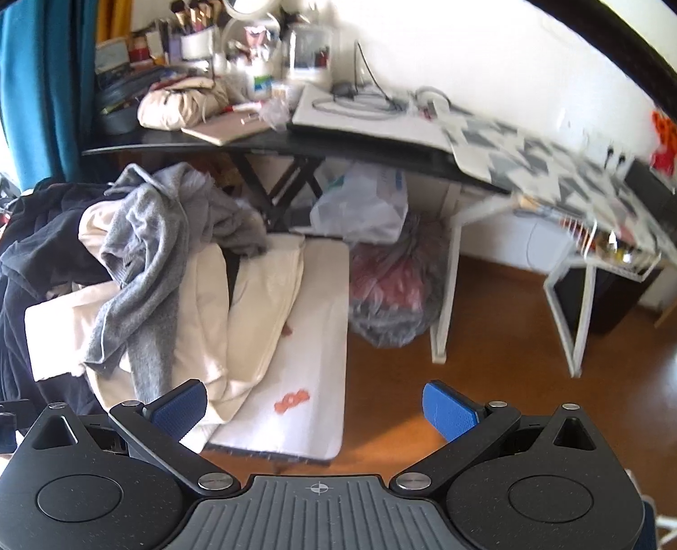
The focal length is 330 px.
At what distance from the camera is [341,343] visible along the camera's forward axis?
1.960 feet

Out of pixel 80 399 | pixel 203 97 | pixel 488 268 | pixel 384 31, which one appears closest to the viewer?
pixel 80 399

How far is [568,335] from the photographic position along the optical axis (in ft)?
4.263

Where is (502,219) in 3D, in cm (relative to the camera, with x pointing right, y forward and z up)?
(71.8, 135.8, 25.3)

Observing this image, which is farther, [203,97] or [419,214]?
[419,214]

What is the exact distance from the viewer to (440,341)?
116.1 cm

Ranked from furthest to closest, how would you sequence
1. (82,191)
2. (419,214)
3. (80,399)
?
(419,214) > (82,191) > (80,399)

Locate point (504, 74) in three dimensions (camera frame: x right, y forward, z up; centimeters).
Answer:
(60.7, 96.2, 73.3)

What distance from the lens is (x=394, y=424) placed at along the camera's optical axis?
972mm

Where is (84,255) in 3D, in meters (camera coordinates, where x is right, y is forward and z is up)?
(-0.408, 0.440, 0.042)

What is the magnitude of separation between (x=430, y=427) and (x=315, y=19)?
4.366 ft

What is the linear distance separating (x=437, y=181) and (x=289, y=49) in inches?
29.16

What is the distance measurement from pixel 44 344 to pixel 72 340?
0.193 ft

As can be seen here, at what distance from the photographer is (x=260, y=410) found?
482 mm

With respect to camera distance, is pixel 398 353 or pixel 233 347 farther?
pixel 398 353

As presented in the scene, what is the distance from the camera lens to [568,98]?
960 mm

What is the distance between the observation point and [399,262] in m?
1.110

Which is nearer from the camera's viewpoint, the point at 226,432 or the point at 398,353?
the point at 226,432

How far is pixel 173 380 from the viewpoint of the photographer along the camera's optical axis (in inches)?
17.15

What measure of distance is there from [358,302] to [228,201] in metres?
0.587

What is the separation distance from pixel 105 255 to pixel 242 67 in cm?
71.1

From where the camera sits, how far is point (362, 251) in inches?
44.84

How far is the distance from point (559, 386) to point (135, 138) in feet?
5.548
